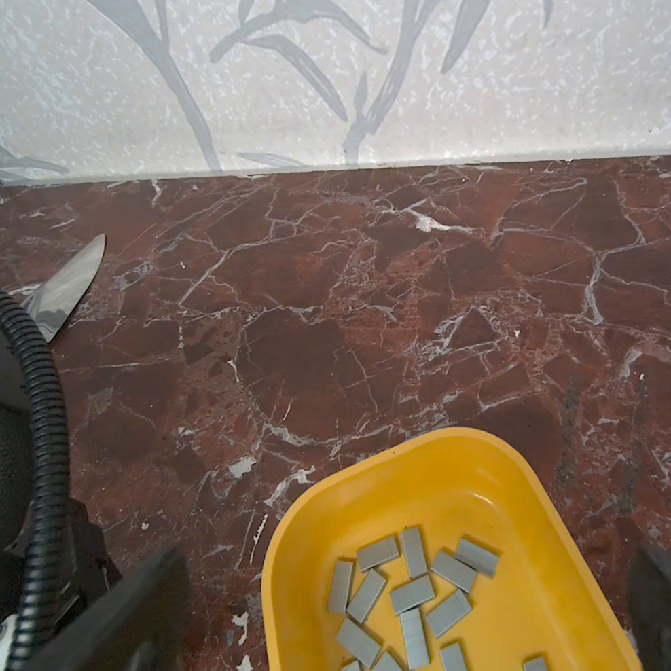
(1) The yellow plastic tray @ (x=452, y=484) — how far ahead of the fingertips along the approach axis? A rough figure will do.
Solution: 17cm
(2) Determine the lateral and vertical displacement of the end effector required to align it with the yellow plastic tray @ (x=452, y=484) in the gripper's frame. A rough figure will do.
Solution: right by 4cm, down by 16cm
